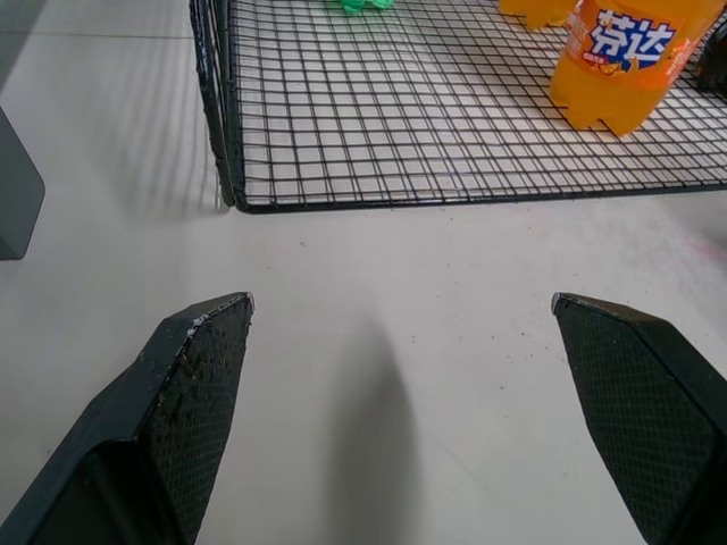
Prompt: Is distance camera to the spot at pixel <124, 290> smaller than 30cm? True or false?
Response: True.

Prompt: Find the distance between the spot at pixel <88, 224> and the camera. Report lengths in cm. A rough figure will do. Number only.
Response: 16

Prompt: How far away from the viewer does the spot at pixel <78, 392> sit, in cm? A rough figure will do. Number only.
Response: 13

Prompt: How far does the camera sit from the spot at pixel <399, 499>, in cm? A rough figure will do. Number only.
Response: 12

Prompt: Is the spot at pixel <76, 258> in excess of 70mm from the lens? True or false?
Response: True.

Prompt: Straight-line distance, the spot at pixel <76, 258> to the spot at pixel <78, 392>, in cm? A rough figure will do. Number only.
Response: 5

